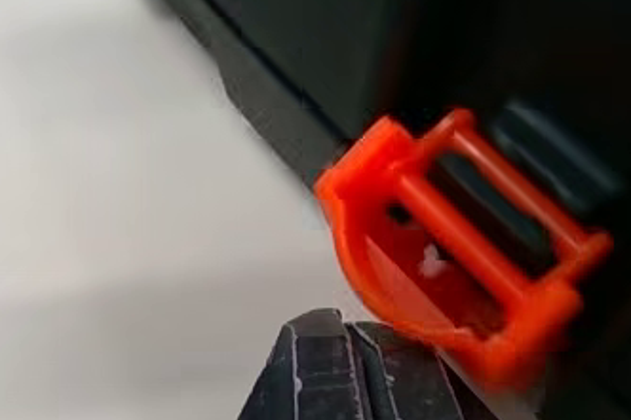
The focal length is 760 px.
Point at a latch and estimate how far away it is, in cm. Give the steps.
Location: (466, 246)
Edges: (388, 324), (522, 174)
Span in pixels = sqrt((522 - 388)^2 + (324 - 174)^2) = 201 px
Physical span ≈ 2.0 cm
Depth = focal length * physical span / span in pixels = 760 * 2.0 / 201 = 7.6 cm
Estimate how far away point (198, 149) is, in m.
0.132
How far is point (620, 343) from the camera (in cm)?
7.9
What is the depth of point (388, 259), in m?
0.080
